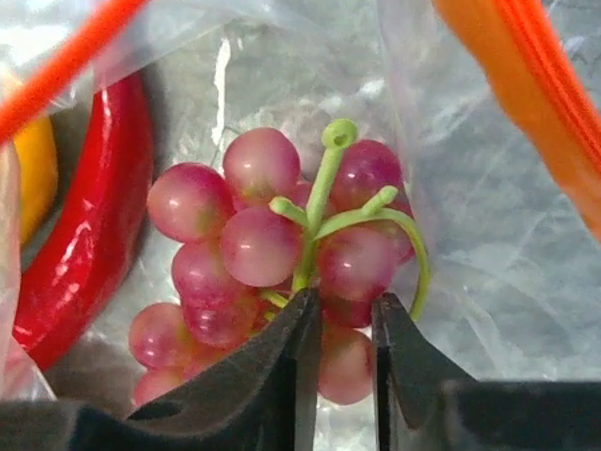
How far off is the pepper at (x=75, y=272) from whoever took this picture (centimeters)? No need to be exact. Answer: 17 centimeters
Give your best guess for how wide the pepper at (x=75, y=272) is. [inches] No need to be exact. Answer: 1 inch
